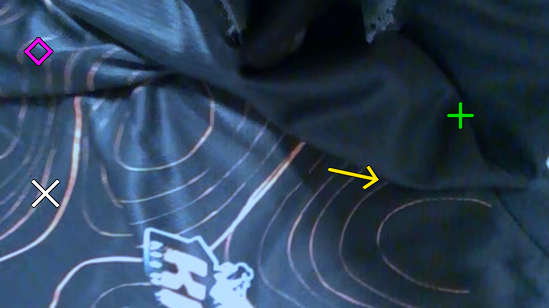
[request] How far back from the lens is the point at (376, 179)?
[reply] 133 millimetres
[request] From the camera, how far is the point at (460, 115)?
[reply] 113 millimetres
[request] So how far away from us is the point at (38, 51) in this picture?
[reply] 176 millimetres
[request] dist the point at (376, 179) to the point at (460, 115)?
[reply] 34 millimetres
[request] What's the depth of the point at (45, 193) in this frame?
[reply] 206 millimetres
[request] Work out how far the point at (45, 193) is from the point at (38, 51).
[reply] 71 millimetres
